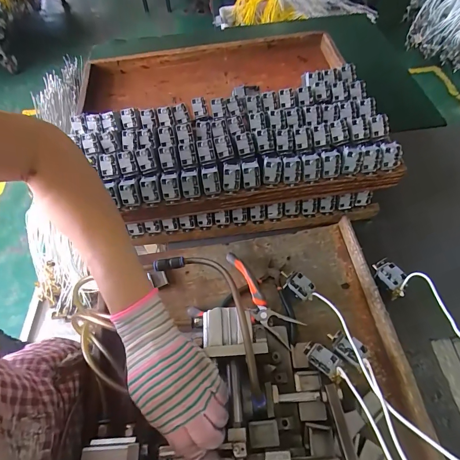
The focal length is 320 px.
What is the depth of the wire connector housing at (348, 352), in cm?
35.3
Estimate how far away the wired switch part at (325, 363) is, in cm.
36.1
